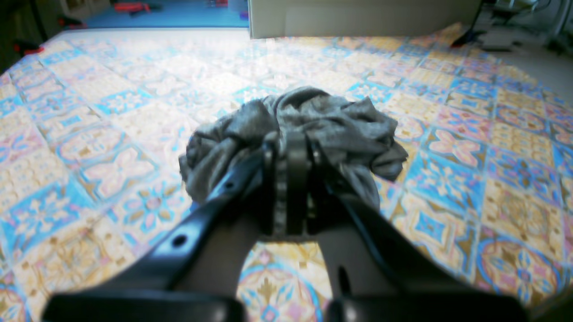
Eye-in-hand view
### Tell me whether pixel column 535, row 107 is closer to the camera than pixel column 96, row 141. (yes/no)
No.

### How far away from the viewer does pixel column 109, row 60 sit, in cm? Digits only.
61.1

### Is it more than 90 centimetres from the camera to pixel column 173, row 77? (yes/no)
No.

